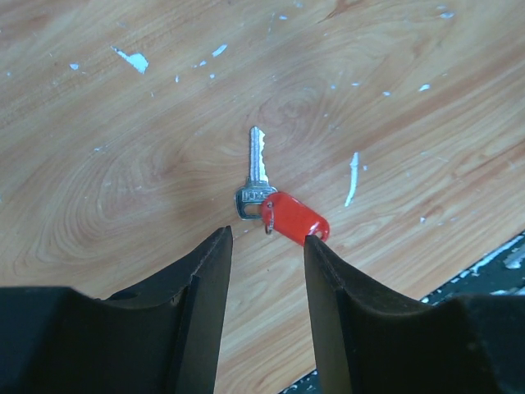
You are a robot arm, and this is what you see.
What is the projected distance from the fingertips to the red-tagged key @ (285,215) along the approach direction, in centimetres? Approximately 2.9cm.
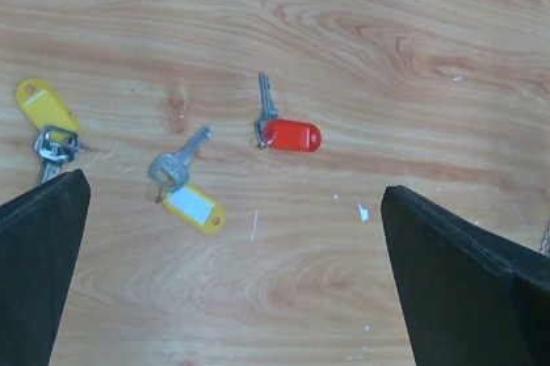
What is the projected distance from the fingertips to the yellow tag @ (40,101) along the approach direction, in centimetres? Approximately 12.9cm.
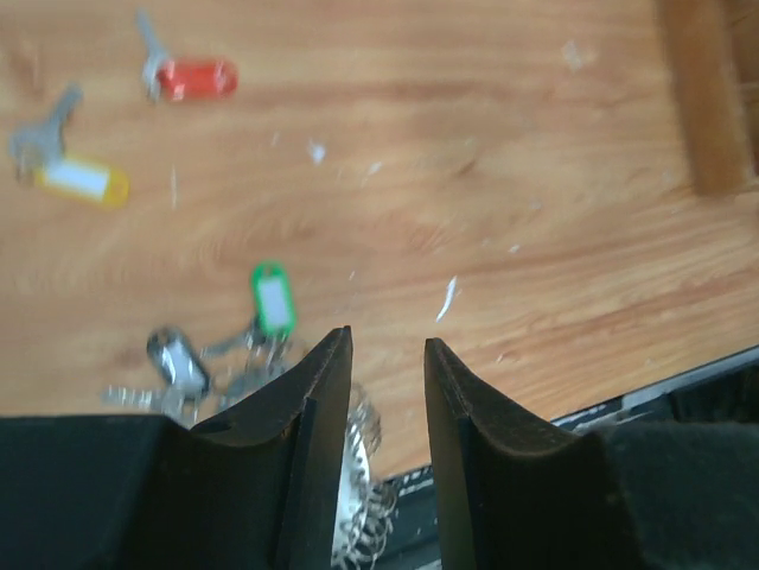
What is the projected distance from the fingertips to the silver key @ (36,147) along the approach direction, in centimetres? Approximately 13.7cm.
